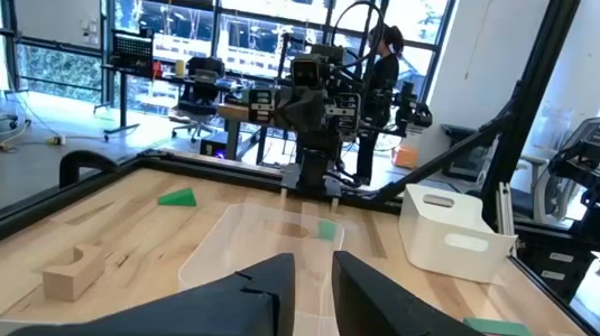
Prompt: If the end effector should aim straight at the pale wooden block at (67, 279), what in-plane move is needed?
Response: 21.4 centimeters to the left, then 13.0 centimeters down

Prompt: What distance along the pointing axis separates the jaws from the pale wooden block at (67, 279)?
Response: 20.3 centimeters

